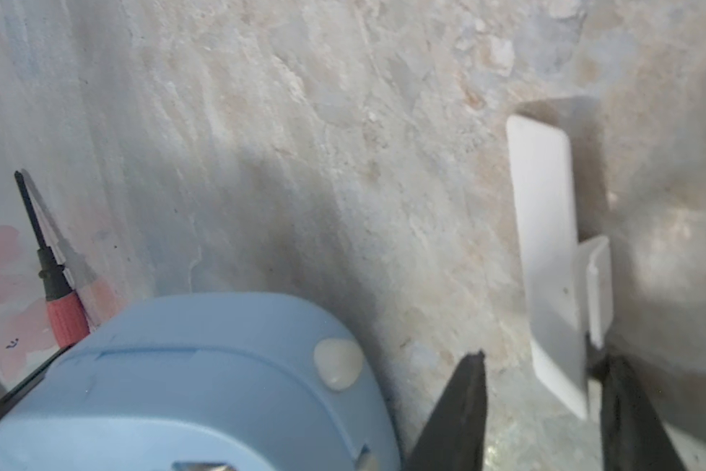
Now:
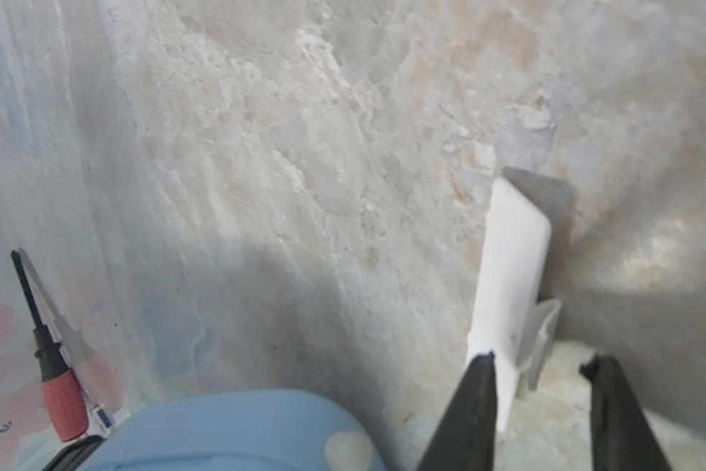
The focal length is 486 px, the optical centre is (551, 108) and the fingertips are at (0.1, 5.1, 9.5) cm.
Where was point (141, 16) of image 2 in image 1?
out of view
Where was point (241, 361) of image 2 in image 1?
[237, 283]
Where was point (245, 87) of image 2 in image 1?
out of view
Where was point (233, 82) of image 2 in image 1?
out of view
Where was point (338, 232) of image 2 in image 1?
[339, 145]
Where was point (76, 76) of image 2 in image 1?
out of view
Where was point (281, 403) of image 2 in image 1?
[269, 304]
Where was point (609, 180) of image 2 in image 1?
[644, 76]
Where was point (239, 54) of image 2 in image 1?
out of view
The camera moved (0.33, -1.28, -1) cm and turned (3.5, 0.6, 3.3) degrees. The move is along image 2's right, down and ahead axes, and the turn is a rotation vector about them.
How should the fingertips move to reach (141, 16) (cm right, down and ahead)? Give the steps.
Same point in image 1: out of view, so can't triangulate
Estimated depth ≈ 16.6 cm
Right of the camera ≈ -14.0 cm
Down from the camera ≈ -2.9 cm
Offset = (right, down, depth) − fingertips = (-14.0, -2.9, 16.6) − (0.1, 5.1, 9.5) = (-14.1, -8.0, 7.1) cm
If I closed now, would that point be between the fingertips? no
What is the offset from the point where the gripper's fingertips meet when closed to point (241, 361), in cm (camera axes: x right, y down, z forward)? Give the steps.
Same point in image 1: (237, 283)
Lens distortion: small, but non-square pixels can throw off triangulation
Estimated depth ≈ 20.4 cm
Right of the camera ≈ -13.0 cm
Down from the camera ≈ 9.9 cm
Offset = (right, down, depth) − fingertips = (-13.0, 9.9, 20.4) − (0.1, 5.1, 9.5) = (-13.1, 4.8, 10.9) cm
If I closed now, would that point be between the fingertips? no
